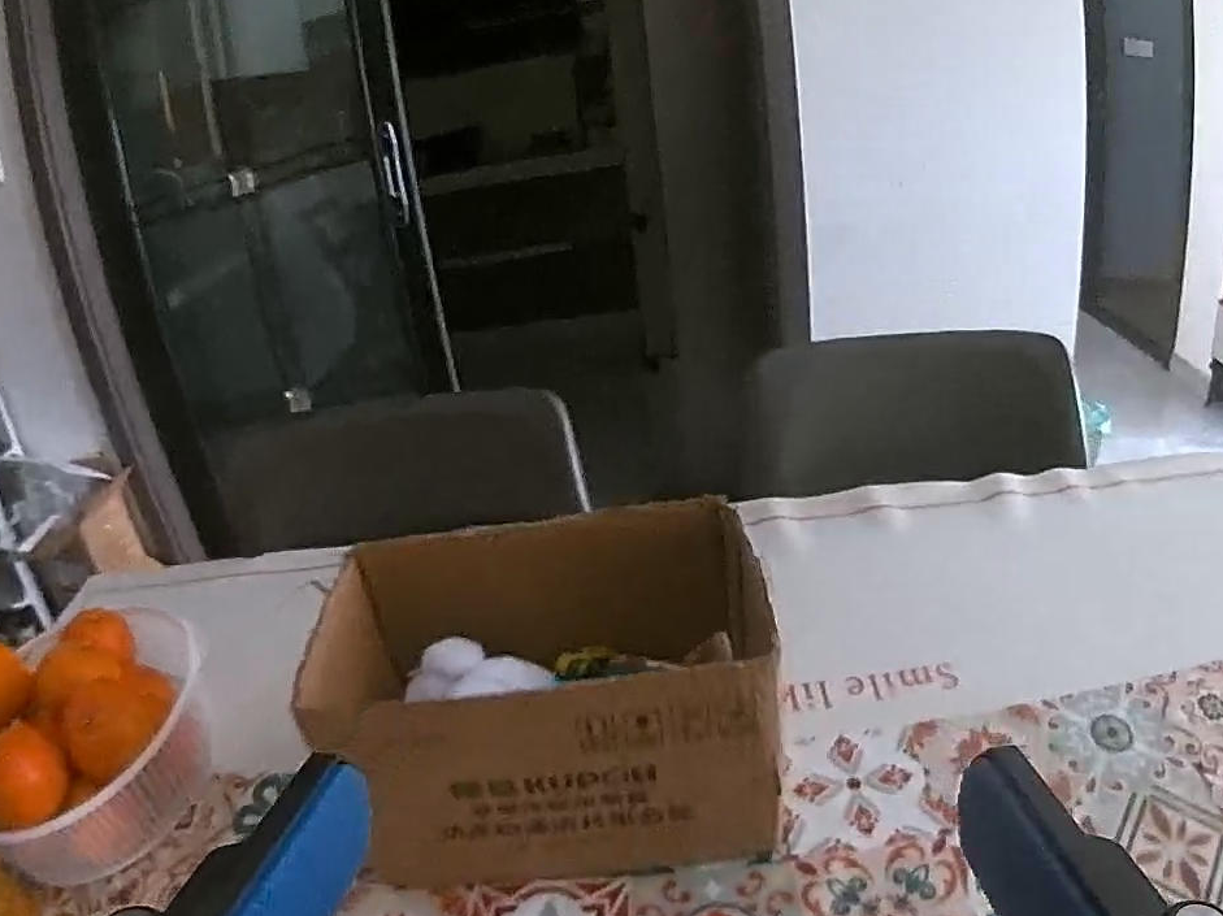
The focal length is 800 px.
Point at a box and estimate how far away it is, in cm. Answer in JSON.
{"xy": [556, 758], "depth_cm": 36.6}
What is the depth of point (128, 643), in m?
0.556
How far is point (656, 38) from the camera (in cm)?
139.9
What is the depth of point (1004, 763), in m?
0.100
